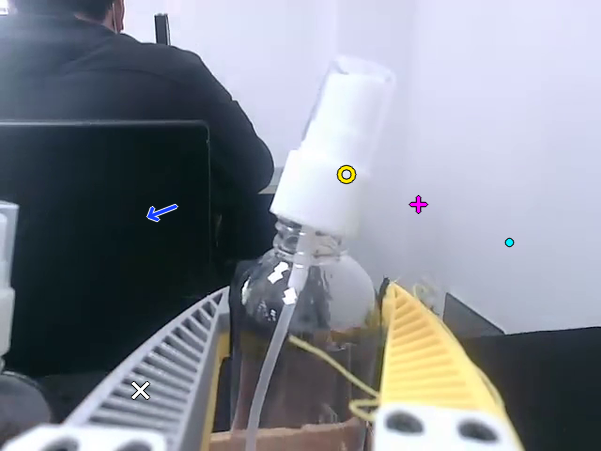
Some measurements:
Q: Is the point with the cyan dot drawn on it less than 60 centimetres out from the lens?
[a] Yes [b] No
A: [b]
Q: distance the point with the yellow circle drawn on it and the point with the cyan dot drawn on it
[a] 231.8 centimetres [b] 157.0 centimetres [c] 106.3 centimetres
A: [c]
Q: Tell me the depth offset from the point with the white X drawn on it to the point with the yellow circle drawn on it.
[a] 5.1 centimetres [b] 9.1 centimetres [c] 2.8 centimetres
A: [c]
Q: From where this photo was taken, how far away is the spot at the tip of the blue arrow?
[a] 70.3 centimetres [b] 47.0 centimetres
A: [b]
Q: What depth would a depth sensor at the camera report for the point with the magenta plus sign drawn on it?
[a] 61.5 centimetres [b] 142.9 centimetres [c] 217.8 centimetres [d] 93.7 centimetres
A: [b]
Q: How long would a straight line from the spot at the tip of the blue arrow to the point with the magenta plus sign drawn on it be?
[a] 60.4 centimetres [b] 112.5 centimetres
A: [b]
